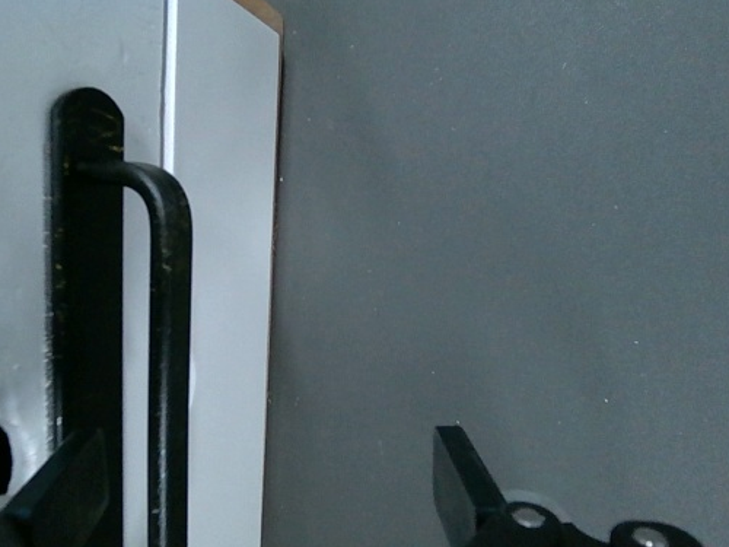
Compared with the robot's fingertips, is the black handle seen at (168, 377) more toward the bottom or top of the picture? top
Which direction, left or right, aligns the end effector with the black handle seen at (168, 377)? left
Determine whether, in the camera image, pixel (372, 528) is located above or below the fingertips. below
